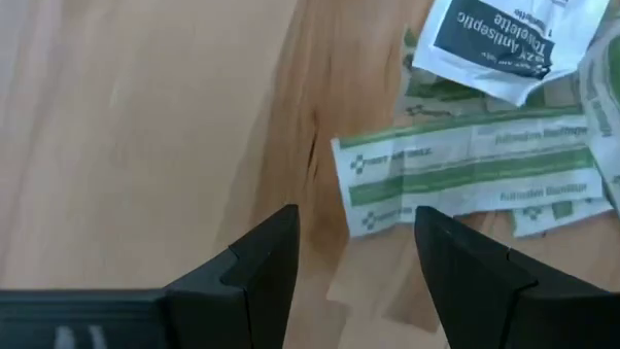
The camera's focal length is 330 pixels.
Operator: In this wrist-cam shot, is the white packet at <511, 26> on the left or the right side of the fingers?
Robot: right
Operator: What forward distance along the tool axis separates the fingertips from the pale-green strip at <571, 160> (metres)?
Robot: 0.011
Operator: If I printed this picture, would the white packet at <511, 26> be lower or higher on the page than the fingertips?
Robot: Higher.
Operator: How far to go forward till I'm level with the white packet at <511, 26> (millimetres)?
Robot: 18
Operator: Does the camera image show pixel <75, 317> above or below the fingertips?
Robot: Below.
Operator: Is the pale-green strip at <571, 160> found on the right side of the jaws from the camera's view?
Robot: Yes.
